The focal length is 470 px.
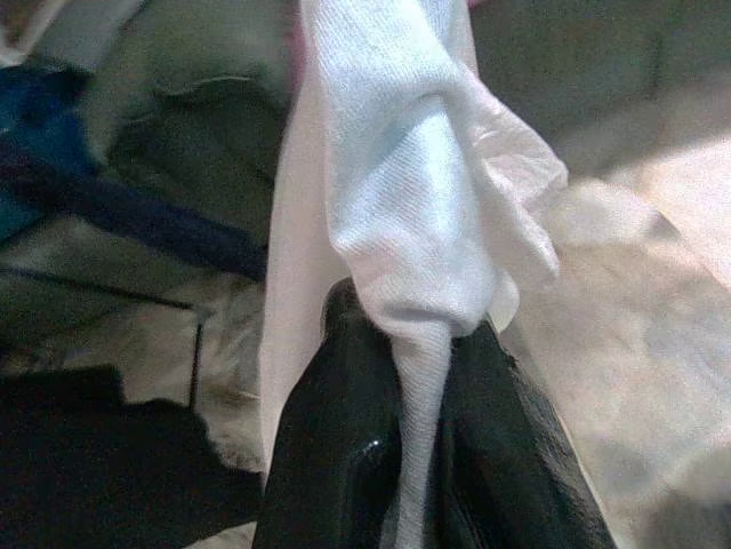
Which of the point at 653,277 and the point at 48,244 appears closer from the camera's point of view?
the point at 653,277

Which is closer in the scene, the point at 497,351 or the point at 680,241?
the point at 497,351

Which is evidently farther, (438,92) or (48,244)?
(48,244)

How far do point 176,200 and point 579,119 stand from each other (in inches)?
30.72

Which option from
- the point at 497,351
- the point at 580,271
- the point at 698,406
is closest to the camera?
the point at 497,351

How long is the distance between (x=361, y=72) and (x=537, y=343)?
78.5 cm

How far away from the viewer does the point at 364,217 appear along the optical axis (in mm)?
67

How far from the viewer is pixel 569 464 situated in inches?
2.25

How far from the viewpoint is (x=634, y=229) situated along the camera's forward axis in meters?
0.790

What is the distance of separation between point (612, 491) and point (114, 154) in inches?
37.37

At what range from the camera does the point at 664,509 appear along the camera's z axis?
1.994 feet

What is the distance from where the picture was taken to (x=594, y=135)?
889 mm

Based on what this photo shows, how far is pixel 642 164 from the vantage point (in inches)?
32.89

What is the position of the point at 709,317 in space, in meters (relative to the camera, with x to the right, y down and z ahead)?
(0.499, 0.063, 0.676)

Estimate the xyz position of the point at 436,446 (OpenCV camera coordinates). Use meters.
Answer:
(0.009, 0.023, 0.061)

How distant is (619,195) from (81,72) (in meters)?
1.025

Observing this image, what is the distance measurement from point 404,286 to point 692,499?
0.735m

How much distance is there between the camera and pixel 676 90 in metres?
0.845

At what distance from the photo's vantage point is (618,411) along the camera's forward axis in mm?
680

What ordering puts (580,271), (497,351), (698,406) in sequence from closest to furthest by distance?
(497,351) → (698,406) → (580,271)

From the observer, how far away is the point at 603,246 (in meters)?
0.799

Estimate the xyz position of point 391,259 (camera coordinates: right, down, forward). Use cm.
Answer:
(0.3, -0.2, 6.4)
